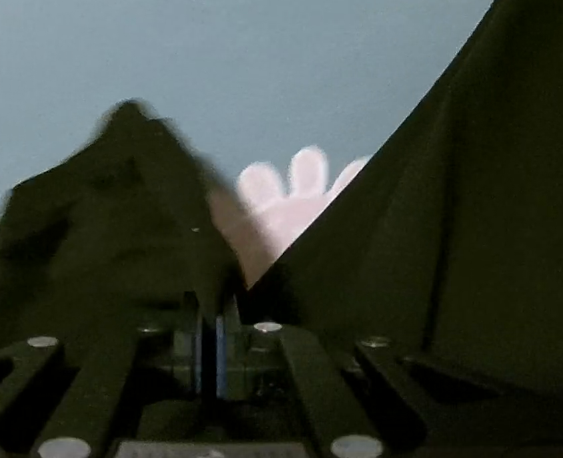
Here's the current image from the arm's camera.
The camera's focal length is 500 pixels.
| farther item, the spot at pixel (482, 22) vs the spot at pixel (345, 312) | spot at pixel (482, 22) |
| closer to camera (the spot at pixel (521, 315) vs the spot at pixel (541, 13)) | spot at pixel (521, 315) |
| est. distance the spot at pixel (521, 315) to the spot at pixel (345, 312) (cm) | 7.6 |
